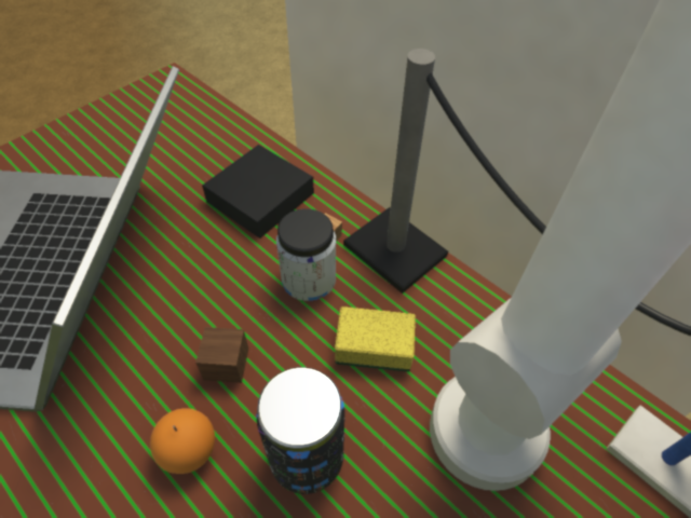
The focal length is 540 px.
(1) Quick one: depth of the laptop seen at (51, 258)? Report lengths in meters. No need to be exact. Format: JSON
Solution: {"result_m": 0.69}
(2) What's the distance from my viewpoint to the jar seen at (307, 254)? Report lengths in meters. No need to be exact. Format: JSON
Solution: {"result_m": 0.60}
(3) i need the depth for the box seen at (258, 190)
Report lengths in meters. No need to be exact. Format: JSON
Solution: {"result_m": 0.74}
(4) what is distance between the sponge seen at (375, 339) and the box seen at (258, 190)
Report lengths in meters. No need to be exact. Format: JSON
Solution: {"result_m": 0.28}
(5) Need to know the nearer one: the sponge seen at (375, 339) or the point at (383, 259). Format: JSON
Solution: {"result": "sponge seen at (375, 339)"}
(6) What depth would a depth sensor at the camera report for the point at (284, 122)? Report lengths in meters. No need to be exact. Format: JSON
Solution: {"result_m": 1.90}
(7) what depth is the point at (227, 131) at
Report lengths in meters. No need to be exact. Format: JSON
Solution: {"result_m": 0.87}
